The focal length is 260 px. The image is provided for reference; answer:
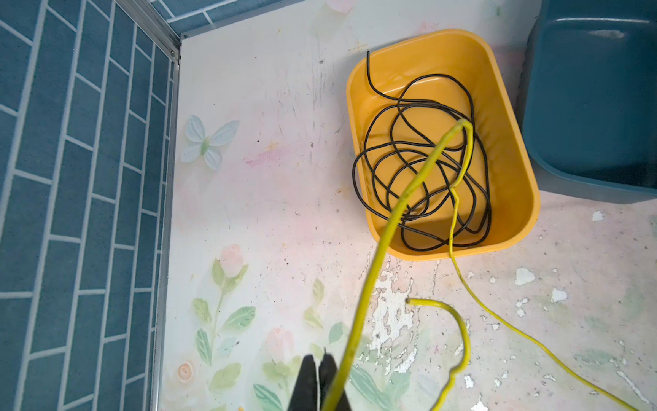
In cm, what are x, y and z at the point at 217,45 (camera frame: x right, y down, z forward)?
(-20.9, -27.6, 48.1)

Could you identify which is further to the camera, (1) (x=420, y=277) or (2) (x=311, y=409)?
(1) (x=420, y=277)

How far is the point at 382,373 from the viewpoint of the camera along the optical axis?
11.89 inches

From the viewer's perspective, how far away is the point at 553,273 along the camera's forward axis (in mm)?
296

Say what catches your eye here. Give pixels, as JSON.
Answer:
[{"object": "cables", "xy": [374, 280]}]

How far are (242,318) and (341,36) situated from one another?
1.427ft

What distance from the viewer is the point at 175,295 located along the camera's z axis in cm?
37.9

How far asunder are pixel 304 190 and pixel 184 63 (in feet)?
1.16

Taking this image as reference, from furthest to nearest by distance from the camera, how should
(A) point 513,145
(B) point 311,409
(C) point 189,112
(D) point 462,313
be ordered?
(C) point 189,112 > (D) point 462,313 > (A) point 513,145 > (B) point 311,409

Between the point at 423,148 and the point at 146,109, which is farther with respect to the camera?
the point at 146,109

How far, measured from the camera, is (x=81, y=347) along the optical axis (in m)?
0.31

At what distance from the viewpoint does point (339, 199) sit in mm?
364

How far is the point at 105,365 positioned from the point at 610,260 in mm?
636

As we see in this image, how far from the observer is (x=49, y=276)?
28.7 cm

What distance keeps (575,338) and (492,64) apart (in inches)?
11.27

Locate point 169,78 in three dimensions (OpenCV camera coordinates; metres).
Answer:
(-0.340, -0.252, 0.541)

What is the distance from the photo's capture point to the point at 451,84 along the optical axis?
0.36 meters

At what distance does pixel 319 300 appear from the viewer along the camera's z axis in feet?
1.10
